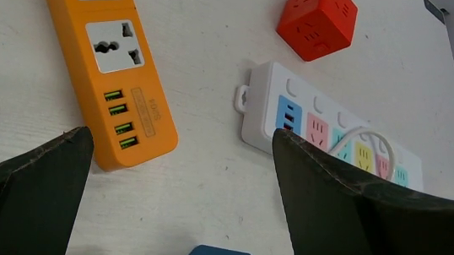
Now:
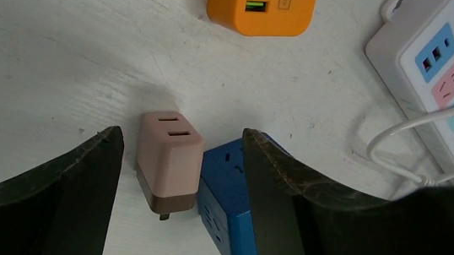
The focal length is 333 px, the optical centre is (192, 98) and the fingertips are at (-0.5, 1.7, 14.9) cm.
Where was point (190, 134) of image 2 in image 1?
out of view
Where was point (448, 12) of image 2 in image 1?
[275, 88]
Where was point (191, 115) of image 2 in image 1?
out of view
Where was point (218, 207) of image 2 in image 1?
out of view
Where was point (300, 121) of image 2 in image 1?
[228, 219]
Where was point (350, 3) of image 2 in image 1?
[209, 113]
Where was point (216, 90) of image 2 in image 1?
[137, 227]
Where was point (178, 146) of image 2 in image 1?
out of view
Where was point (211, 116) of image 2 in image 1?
[144, 253]
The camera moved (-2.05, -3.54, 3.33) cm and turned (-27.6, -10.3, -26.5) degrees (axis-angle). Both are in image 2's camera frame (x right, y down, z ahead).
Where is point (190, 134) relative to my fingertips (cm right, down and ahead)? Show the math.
Match in image 1: out of view, so can't triangulate
Estimated depth ≈ 18.1 cm
Right of the camera = (x − centre x) × depth ÷ focal length = (190 − 192) × 18.1 ÷ 333 = -0.1 cm
Down from the camera = (y − centre y) × depth ÷ focal length = (134 − 98) × 18.1 ÷ 333 = 2.0 cm
Offset = (right, down, depth) − fingertips = (-0.1, 2.0, 18.1) − (-0.5, 1.7, 14.9) = (0.4, 0.3, 3.2) cm
Would closing now pinch that exact spot? no
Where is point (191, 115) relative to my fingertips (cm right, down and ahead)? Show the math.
Match in image 1: out of view, so can't triangulate
Estimated depth ≈ 21.3 cm
Right of the camera = (x − centre x) × depth ÷ focal length = (191 − 192) × 21.3 ÷ 333 = -0.1 cm
Down from the camera = (y − centre y) × depth ÷ focal length = (115 − 98) × 21.3 ÷ 333 = 1.1 cm
Offset = (right, down, depth) − fingertips = (-0.1, 1.1, 21.3) − (-0.5, 1.7, 14.9) = (0.4, -0.6, 6.4) cm
Would closing now pinch that exact spot? no
